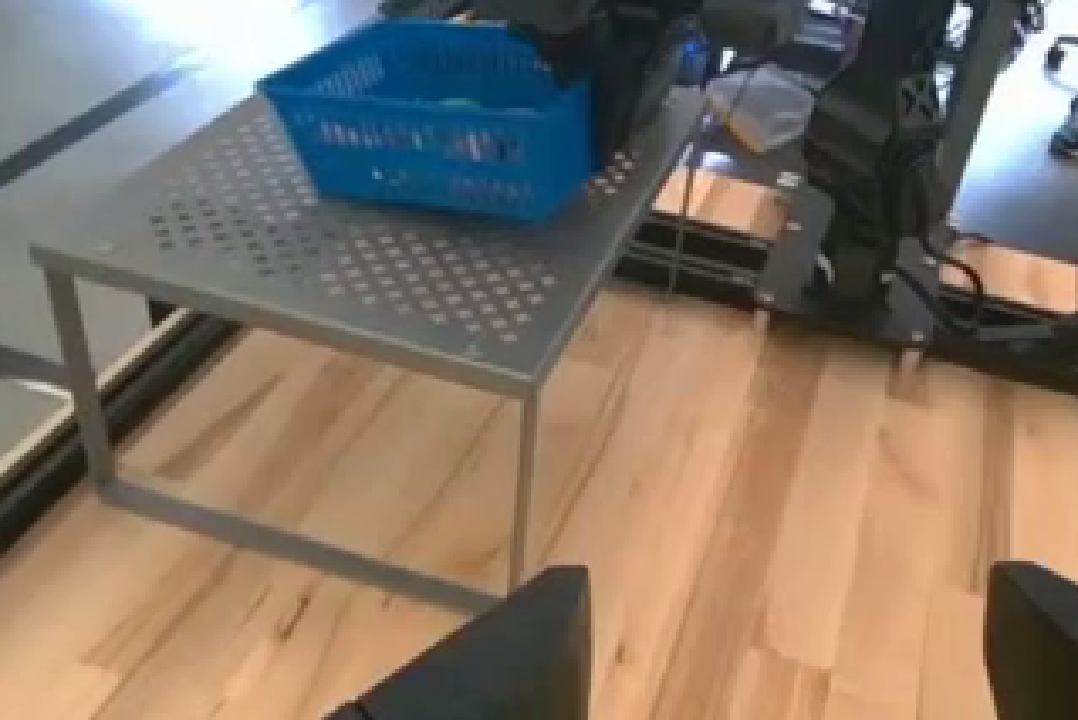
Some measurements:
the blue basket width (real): 0.15 meters.
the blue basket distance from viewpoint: 0.49 meters.
